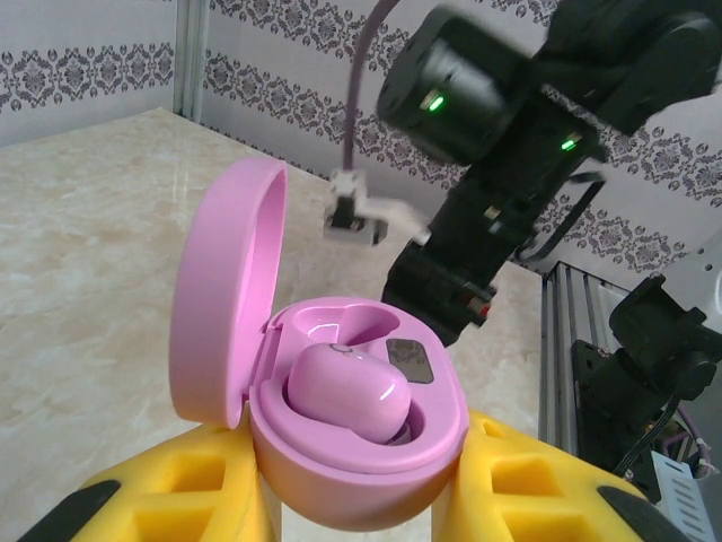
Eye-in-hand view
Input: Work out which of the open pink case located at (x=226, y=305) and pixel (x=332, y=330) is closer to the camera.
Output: open pink case located at (x=226, y=305)
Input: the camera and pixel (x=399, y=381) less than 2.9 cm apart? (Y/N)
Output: N
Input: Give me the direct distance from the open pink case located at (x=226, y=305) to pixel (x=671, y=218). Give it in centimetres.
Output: 75.7
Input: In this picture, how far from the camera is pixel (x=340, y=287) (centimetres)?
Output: 51.6
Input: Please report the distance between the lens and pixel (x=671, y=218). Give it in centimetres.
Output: 64.0
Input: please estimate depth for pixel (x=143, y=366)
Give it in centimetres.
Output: 36.0
